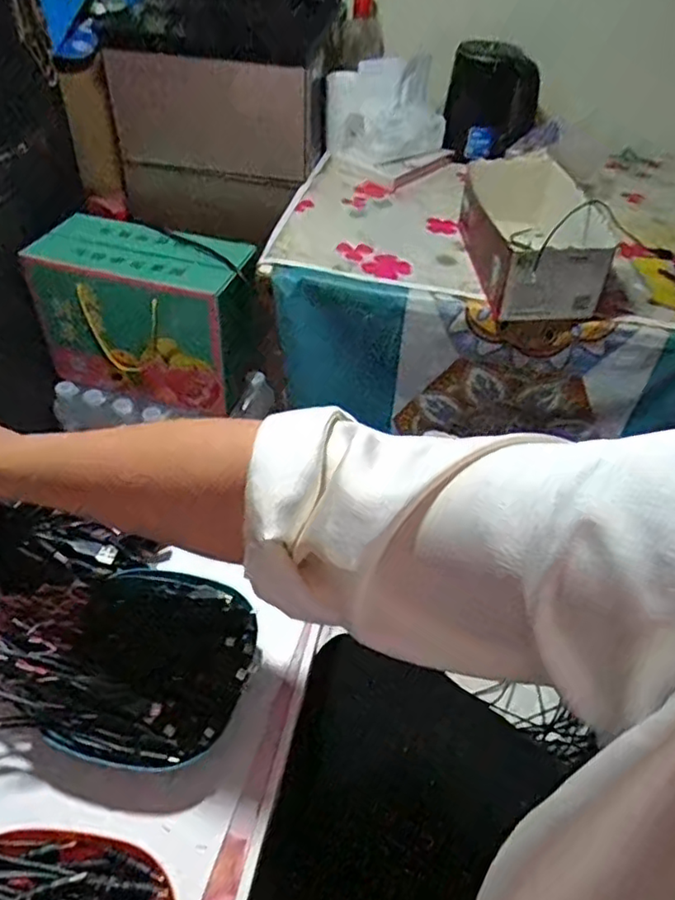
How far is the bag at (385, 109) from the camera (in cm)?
102.5
